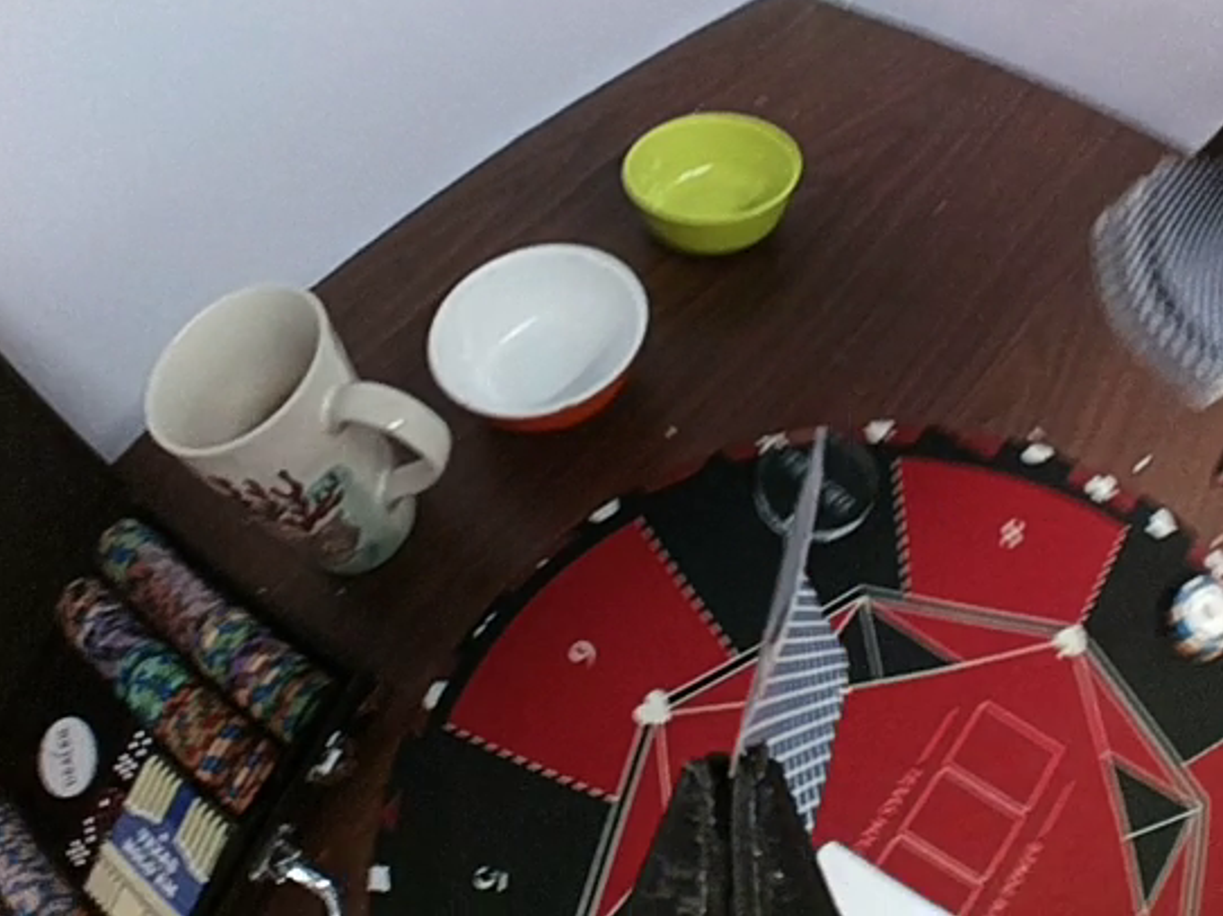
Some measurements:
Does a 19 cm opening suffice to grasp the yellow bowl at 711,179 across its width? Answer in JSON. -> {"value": true}
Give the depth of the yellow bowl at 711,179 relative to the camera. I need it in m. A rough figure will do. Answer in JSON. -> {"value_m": 0.51}
